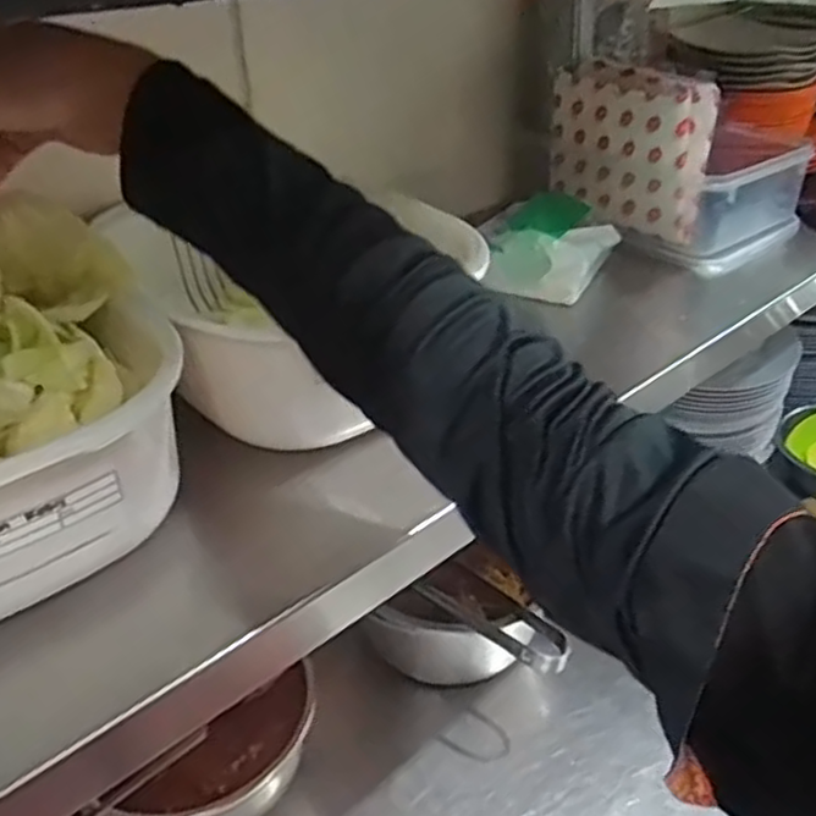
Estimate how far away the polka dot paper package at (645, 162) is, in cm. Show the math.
Endpoints: (649, 66), (617, 224)
Actual span: about 13.5 cm
Span in the image = sqrt((649 - 617)^2 + (224 - 66)^2) = 161 px
Focal length: about 840 px
Distance = focal length * actual span / span in the image = 840 * 13.5 / 161 = 70.4 cm
